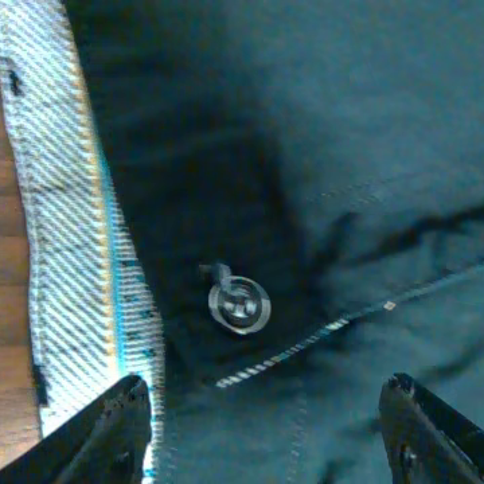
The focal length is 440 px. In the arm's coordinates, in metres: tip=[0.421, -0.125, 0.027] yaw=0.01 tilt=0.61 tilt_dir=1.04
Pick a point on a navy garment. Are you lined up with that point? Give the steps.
Navy garment: pixel (417, 155)
Spot straight below the gripper: (235, 373)
Gap right in the image ≈ 0.065 m
Gap up in the image ≈ 0.066 m
Image right, in the arm's axes = (cos(yaw), sin(yaw)) = (cos(0.01), sin(0.01)) = (1.000, 0.010)
Image up, in the arm's axes = (-sin(yaw), cos(yaw)) = (-0.010, 1.000)
Move = gap right * image right + gap up * image up = 0.065 * (1.000, 0.010) + 0.066 * (-0.010, 1.000) = (0.064, 0.067) m
New position = tip + move = (0.421, -0.125) + (0.064, 0.067) = (0.485, -0.058) m
Distance to move = sqrt(0.064^2 + 0.067^2) = 0.093 m
Lined up (within 0.02 m)? 0.093 >= 0.02, so no
